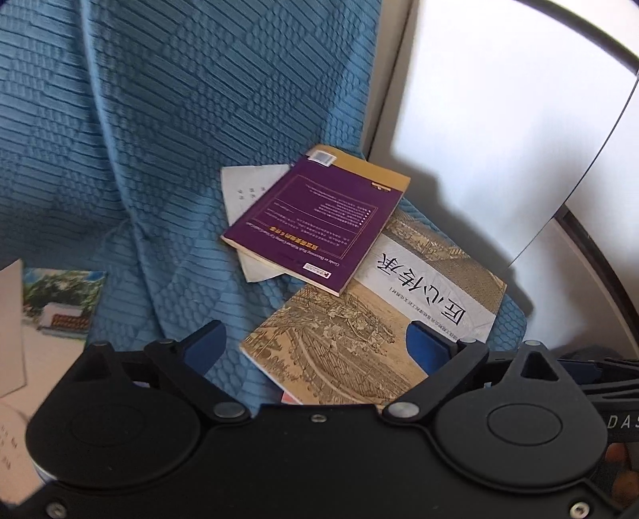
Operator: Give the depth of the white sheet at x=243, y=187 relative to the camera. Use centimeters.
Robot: 42.6
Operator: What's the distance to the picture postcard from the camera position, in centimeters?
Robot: 27.8
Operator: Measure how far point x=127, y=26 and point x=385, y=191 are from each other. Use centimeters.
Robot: 40.2
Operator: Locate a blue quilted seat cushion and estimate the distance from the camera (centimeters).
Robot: x=159, y=119, 32.5 cm
